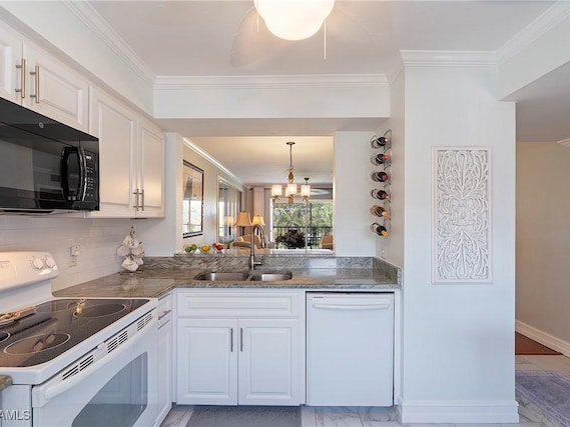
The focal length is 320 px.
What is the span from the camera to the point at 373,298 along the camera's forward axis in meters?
2.17

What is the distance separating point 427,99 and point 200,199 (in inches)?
140

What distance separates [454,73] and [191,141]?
9.85 ft

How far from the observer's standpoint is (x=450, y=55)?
2068 mm

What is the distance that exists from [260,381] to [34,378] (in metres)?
1.47

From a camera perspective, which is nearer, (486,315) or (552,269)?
(486,315)

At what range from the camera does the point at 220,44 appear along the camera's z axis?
76.0 inches

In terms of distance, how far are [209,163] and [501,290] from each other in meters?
4.53

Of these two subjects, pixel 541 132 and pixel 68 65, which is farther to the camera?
pixel 541 132

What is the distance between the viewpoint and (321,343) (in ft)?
7.21

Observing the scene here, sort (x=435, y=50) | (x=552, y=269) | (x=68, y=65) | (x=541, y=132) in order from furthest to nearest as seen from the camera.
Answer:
(x=552, y=269) > (x=541, y=132) > (x=435, y=50) > (x=68, y=65)

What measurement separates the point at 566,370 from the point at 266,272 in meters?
2.77

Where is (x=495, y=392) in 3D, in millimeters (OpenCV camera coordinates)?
(1362, 1161, 2115)

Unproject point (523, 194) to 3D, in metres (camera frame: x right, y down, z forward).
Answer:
(2.71, -0.22, 3.72)

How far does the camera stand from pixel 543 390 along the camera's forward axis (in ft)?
8.31

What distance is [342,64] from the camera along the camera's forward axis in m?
2.18

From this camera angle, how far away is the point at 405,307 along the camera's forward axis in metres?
2.12

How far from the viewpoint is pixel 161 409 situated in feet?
6.49

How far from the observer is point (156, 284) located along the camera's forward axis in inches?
85.7

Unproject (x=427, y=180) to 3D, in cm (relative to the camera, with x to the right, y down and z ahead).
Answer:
(92, -21, 210)

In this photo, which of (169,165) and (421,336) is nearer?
(421,336)

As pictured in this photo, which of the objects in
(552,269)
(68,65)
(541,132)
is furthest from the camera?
(552,269)

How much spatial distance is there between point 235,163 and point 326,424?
4.83m
